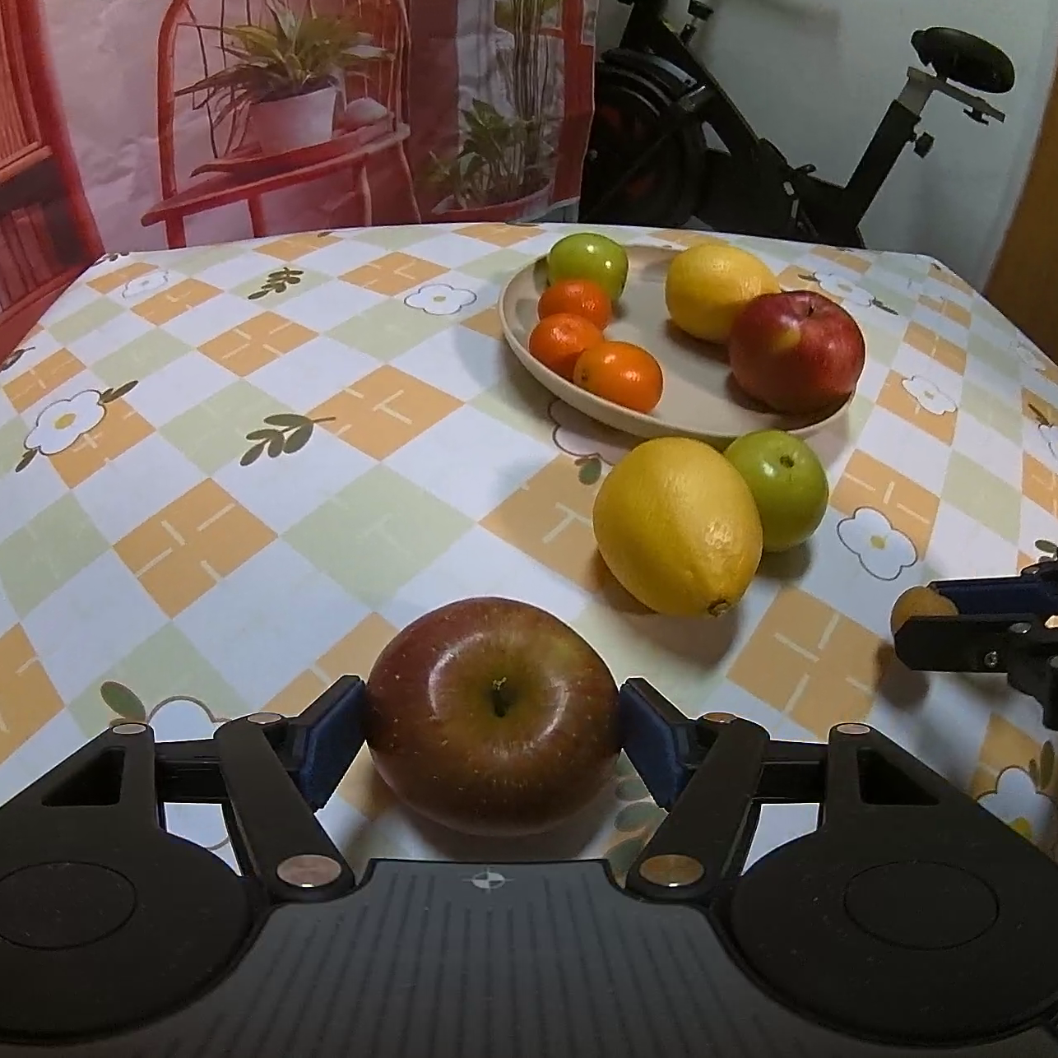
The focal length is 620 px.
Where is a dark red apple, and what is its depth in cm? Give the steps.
Location: (490, 707)
Edges: (365, 716), (617, 716)
Size in pixels = 617 − 365 = 252 px
True size ≈ 5.8 cm
Depth = focal length × true size ÷ size in pixels = 620 × 5.8 ÷ 252 = 14.3 cm
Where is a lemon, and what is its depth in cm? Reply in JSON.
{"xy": [677, 528], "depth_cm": 18.3}
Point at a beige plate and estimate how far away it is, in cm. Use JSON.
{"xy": [700, 402], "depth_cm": 29.1}
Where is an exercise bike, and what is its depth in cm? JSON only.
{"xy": [650, 164], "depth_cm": 116.8}
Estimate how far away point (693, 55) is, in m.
0.938
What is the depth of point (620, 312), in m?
0.344
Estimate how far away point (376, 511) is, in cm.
24.8
